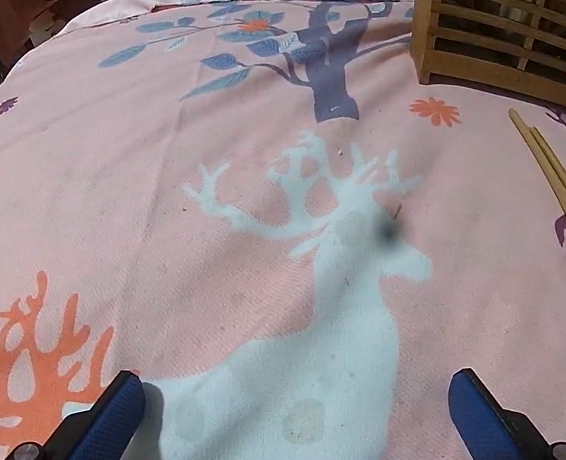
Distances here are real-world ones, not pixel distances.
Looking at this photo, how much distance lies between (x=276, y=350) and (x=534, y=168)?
0.537ft

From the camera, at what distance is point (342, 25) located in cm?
26.7

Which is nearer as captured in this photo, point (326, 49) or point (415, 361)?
point (415, 361)

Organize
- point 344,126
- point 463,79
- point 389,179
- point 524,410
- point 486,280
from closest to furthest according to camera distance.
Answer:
1. point 524,410
2. point 486,280
3. point 389,179
4. point 344,126
5. point 463,79

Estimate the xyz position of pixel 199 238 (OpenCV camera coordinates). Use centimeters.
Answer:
(-3.2, 0.3, 14.2)

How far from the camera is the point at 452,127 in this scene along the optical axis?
186mm

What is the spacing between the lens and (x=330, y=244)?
0.453ft

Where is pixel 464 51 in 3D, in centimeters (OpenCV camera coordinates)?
(11.5, -12.0, 20.5)

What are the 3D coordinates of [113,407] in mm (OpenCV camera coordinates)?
(-46, 46, 86)

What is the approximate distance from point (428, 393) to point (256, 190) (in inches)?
4.06

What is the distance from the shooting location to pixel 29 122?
22.0 centimetres

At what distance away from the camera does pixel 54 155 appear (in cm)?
18.8

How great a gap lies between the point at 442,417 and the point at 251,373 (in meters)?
0.06

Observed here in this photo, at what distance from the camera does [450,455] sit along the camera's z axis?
9.0cm

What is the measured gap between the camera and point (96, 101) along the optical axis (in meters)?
0.22

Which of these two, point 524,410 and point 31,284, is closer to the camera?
point 524,410

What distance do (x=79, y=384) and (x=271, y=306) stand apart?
73 mm

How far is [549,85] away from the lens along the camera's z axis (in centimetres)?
20.0

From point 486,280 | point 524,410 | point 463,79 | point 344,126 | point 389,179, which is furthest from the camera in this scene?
point 463,79

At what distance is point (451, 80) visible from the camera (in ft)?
0.73

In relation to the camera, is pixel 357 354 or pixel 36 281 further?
pixel 36 281

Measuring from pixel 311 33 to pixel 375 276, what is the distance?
208 mm

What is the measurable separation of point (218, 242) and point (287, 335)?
4.6cm
